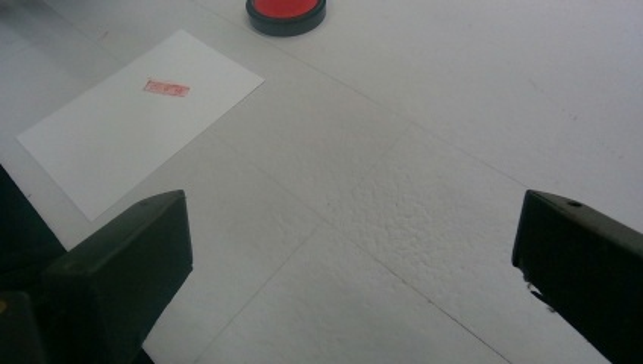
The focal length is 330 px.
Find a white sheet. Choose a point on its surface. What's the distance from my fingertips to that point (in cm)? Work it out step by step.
Where the fingertips would meet: at (346, 206), depth ≈ 11.2 cm
White sheet: at (137, 114), depth ≈ 23.8 cm
Forward = object depth - fingertip depth = 23.8 - 11.2 = 12.6 cm
Right of the fingertips ≈ -14.2 cm
Down from the fingertips ≈ -5.8 cm
Total distance = √(forward² + right² + down²) = √(12.6² + (-14.2)² + (-5.8)²) = 19.9 cm
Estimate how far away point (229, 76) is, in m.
0.25
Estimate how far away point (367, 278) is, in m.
0.17
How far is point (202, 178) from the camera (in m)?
0.21
